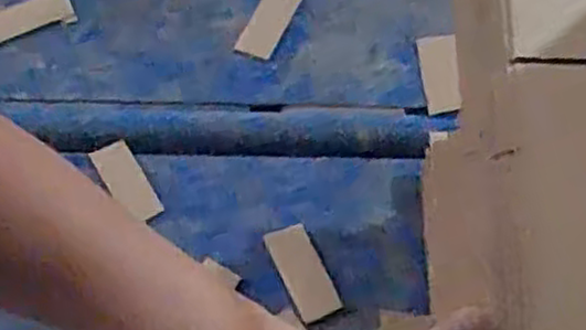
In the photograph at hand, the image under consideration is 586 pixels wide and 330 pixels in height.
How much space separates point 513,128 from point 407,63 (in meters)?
0.30

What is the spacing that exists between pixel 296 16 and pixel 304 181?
0.17 m

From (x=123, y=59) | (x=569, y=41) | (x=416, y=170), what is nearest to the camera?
(x=569, y=41)

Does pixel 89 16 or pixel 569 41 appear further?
pixel 89 16

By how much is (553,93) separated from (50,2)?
51.9 centimetres

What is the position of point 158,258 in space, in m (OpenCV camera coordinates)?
(-0.056, 0.039, 0.334)

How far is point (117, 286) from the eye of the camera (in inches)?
12.67

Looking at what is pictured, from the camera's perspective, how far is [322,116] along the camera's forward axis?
74.1 centimetres

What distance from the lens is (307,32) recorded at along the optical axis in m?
0.77

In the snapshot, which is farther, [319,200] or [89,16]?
[89,16]

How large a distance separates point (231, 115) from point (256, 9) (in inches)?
4.59

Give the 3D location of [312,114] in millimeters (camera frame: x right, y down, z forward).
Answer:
(18, -47, 742)

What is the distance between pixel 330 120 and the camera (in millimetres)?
738

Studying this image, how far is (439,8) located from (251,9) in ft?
0.60

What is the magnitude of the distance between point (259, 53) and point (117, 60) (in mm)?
136

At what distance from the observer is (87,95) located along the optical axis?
0.75 meters

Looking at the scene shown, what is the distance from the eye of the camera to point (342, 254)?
69.8 cm

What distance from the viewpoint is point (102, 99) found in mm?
752

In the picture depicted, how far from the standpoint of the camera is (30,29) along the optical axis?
2.569 feet

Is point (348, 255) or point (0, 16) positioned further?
point (0, 16)

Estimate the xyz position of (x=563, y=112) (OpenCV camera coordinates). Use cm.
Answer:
(15.8, -3.1, 46.7)

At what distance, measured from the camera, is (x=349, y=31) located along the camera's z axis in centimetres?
77.3

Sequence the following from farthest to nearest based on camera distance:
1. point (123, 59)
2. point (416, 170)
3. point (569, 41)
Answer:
point (123, 59)
point (416, 170)
point (569, 41)
